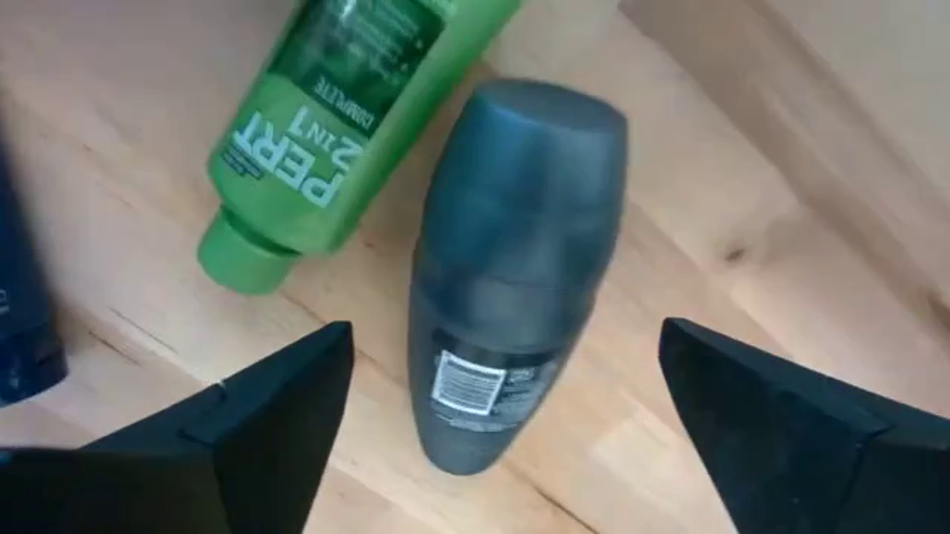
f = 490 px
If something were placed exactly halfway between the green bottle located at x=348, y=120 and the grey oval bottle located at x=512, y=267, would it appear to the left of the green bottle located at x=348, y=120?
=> no
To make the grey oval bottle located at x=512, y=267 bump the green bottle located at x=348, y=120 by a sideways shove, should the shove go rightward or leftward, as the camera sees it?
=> leftward
